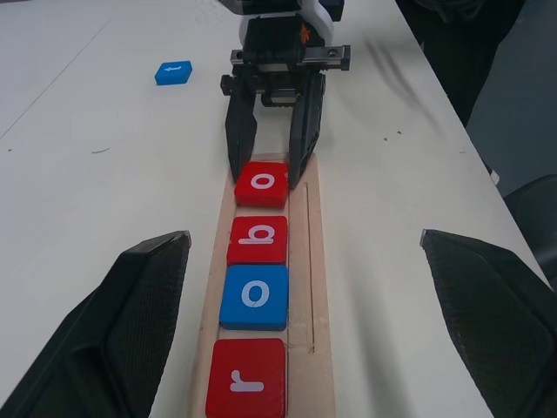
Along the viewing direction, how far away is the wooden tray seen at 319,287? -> 16.8 cm
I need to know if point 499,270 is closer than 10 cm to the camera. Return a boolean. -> true
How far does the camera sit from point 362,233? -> 19.3 cm
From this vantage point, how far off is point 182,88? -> 32.8 cm
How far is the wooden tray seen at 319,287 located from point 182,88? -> 25.2 cm
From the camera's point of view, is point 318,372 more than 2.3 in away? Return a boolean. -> true
